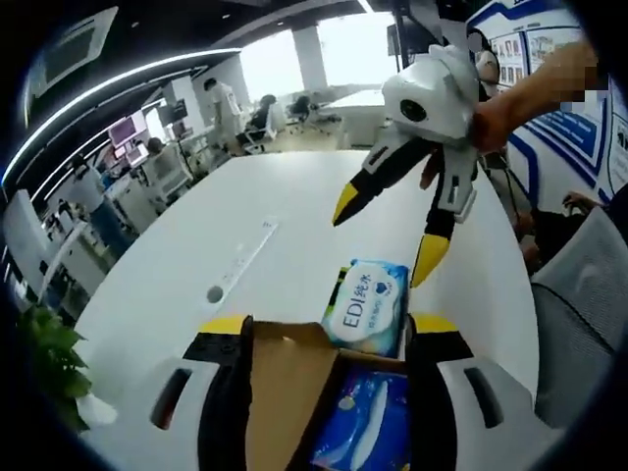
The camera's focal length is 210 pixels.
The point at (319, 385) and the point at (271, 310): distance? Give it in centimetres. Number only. 18.5
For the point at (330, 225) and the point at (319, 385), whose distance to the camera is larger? point at (330, 225)
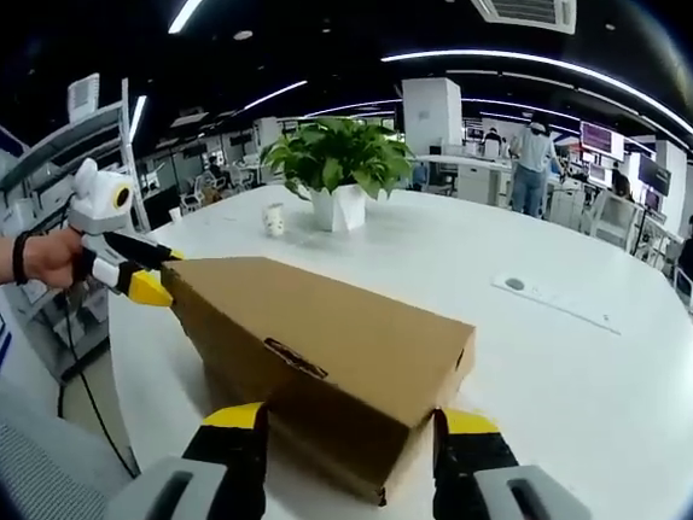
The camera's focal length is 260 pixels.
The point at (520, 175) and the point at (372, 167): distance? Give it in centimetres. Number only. 231.5
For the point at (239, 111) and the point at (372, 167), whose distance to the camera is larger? point at (239, 111)
